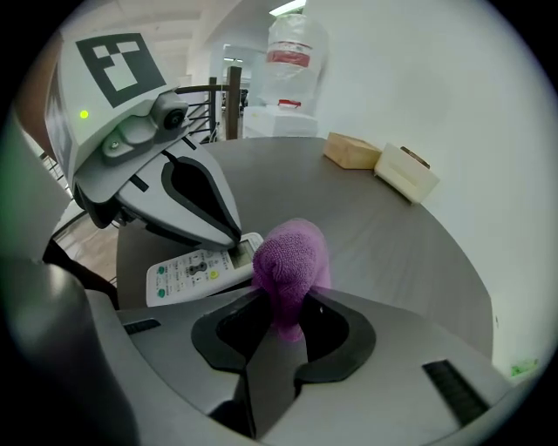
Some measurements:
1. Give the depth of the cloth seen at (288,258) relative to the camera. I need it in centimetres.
8.2 centimetres
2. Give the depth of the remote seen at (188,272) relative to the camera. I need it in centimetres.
10.8 centimetres
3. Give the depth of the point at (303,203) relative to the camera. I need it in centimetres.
23.2 centimetres
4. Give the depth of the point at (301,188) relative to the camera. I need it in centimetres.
26.2 centimetres
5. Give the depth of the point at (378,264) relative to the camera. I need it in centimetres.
17.2 centimetres
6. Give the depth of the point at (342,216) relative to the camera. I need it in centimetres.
22.9 centimetres
